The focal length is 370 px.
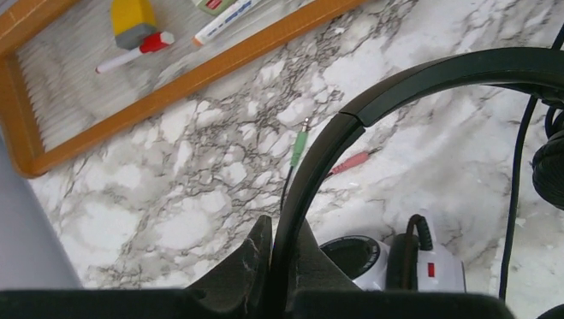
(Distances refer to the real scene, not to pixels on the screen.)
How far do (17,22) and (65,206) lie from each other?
0.30m

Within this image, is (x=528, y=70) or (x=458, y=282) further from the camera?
(x=458, y=282)

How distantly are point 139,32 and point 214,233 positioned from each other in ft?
0.74

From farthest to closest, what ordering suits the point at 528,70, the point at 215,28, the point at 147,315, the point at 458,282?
the point at 215,28 → the point at 458,282 → the point at 528,70 → the point at 147,315

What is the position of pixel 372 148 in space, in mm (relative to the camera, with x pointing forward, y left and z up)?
(329, -82, 10)

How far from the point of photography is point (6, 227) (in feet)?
1.75

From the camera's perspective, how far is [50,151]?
0.49 m

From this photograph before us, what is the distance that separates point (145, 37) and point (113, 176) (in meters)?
0.18

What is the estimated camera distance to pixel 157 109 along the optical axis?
1.339 feet

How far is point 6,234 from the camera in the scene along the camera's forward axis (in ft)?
1.73

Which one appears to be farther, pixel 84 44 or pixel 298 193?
pixel 84 44

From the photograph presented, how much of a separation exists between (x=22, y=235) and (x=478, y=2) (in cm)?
62.8

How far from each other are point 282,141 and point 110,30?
26.2 cm

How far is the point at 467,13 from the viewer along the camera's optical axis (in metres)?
0.29

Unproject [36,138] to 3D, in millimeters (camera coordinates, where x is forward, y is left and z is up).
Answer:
(519, 332, 27)

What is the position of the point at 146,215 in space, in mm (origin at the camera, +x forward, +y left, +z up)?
(449, 161, -68)

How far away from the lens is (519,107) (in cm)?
27.8

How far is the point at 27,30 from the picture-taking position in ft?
0.95

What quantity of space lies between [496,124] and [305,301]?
1.005 feet

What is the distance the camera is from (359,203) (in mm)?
336

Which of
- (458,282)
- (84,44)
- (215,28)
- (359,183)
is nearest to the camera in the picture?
(458,282)

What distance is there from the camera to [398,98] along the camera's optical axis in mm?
94

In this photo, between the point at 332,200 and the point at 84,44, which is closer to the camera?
the point at 332,200
